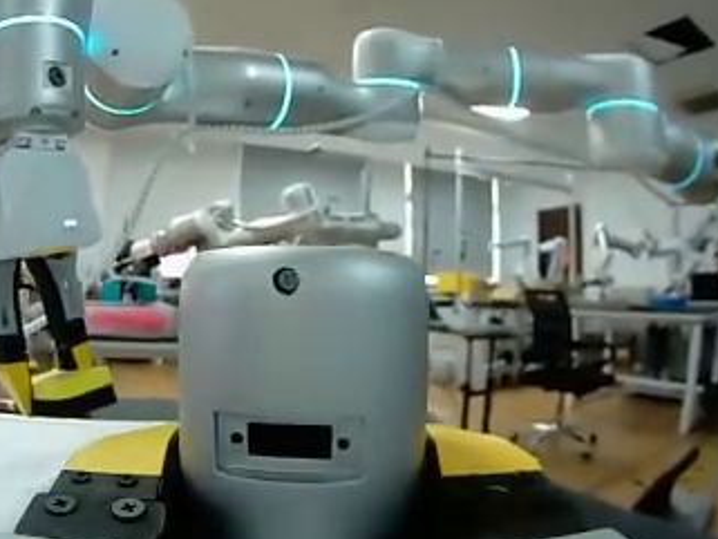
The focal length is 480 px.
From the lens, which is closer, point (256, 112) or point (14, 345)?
point (14, 345)

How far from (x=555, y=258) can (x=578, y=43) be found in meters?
2.82

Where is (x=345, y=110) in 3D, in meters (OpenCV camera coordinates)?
(-0.016, -0.209, 0.602)

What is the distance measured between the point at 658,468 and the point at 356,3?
3.22m

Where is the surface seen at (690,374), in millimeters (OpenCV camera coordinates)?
(2119, 711, 2435)

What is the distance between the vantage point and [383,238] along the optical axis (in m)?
2.19

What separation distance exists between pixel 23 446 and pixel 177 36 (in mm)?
444

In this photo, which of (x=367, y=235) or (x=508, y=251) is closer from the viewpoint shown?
(x=367, y=235)

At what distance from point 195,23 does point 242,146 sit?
2.25m

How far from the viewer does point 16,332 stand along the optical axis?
286 mm

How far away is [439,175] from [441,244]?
0.80 m

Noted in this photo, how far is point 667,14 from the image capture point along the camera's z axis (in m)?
2.36

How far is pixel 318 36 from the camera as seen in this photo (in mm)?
3105

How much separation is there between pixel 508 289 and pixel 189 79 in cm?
432.2

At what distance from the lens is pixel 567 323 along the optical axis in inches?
102.17

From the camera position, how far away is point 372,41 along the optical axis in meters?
0.62

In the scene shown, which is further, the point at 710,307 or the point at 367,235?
the point at 710,307

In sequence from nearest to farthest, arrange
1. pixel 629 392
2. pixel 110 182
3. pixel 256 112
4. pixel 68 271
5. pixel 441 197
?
pixel 68 271, pixel 256 112, pixel 629 392, pixel 110 182, pixel 441 197

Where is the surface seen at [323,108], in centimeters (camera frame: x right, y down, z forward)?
(-4.4, -20.5, 57.9)

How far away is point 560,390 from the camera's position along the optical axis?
7.783ft

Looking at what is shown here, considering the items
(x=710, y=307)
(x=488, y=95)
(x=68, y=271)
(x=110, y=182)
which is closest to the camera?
(x=68, y=271)

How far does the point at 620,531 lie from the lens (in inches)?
11.89

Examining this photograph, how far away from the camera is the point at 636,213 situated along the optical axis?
470.9cm
